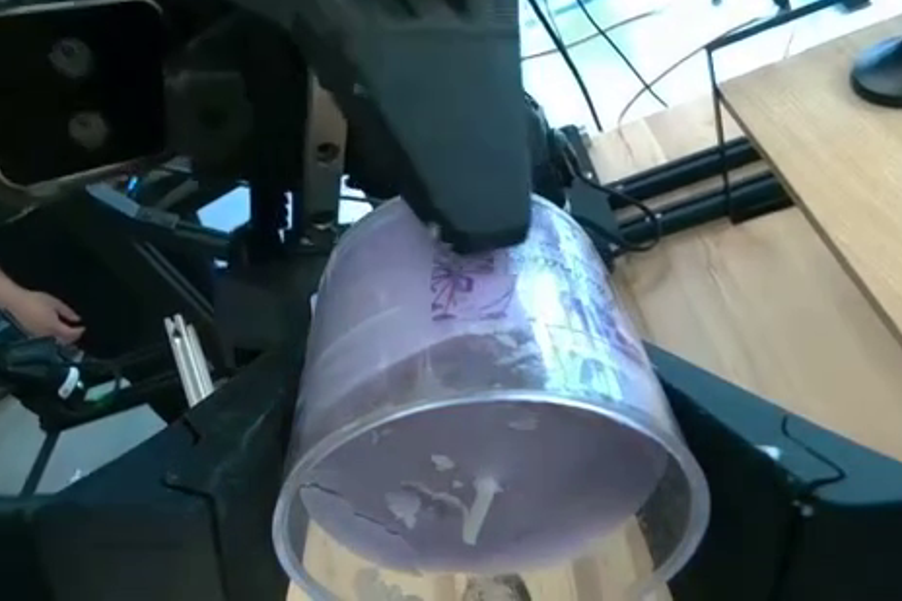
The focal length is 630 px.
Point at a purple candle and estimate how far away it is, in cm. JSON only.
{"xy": [485, 432], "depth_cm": 7.8}
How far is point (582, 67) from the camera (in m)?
2.38
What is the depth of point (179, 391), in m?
0.72
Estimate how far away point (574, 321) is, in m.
0.07
